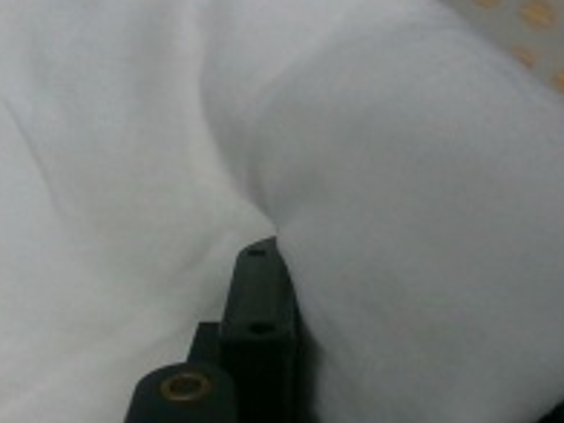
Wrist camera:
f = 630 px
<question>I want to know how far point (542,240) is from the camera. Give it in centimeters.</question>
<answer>Roughly 6.5 centimeters from the viewpoint.</answer>
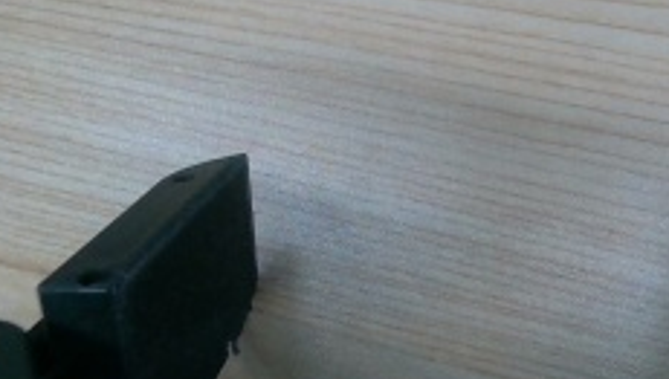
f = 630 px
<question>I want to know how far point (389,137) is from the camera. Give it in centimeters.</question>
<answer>Roughly 11.5 centimeters from the viewpoint.</answer>
